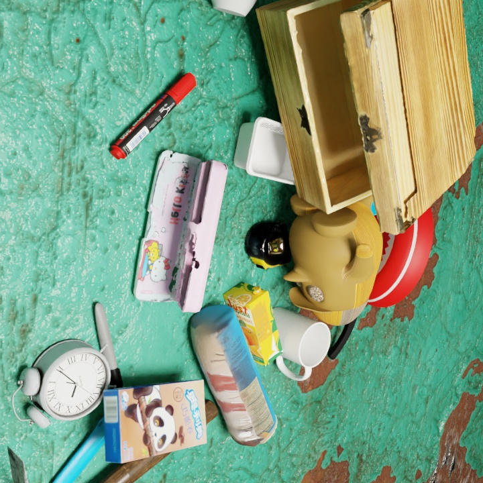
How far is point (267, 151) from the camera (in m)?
0.873
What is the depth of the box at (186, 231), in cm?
80.4
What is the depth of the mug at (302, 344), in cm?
98.9
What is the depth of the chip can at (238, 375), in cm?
91.9
